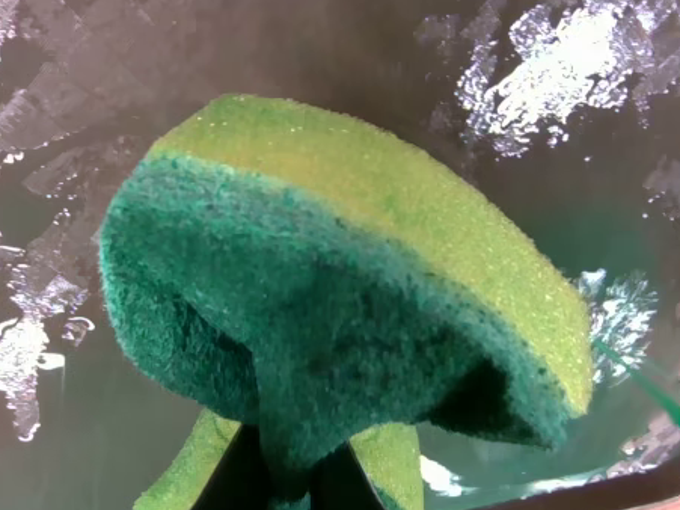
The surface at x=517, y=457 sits 25.9 centimetres from the camera.
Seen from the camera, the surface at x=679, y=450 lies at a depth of 30.5 centimetres.
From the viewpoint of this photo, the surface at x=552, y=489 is 28.5 centimetres away.
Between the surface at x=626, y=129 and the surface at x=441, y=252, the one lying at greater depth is the surface at x=626, y=129.
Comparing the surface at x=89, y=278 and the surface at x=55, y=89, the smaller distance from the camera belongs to the surface at x=55, y=89.
